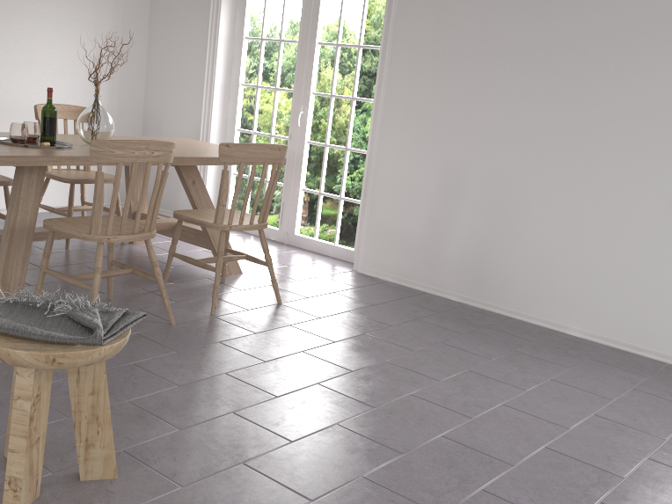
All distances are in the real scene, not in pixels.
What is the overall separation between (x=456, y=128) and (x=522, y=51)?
60 centimetres

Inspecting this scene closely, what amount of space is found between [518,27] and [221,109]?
265 cm

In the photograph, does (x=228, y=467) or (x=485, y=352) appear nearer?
(x=228, y=467)

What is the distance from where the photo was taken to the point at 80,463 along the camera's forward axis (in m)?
2.27

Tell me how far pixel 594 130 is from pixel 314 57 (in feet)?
7.36

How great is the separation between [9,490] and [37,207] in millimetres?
2142

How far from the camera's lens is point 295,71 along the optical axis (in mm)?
5890

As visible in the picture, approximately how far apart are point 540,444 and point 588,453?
0.18 metres

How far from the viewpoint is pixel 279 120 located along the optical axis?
6068 mm

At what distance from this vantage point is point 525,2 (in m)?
4.55

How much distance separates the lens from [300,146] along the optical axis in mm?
5936

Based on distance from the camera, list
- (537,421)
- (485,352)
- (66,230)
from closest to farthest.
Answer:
(537,421), (66,230), (485,352)

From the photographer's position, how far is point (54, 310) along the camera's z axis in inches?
89.1

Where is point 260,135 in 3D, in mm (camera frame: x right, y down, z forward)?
(-596, -924, 6180)

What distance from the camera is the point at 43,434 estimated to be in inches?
84.8

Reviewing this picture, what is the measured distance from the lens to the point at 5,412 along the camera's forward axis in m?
2.66

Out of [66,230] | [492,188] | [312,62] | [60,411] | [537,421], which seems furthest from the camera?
[312,62]

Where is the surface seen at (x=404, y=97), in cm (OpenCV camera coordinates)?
(44, -100, 510)

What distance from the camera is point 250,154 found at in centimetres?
402

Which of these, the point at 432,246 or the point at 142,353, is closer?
the point at 142,353

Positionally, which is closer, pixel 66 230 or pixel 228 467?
pixel 228 467

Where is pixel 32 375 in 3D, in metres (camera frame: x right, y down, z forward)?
(-0.81, 0.33, 2.05)

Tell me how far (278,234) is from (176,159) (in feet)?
6.16
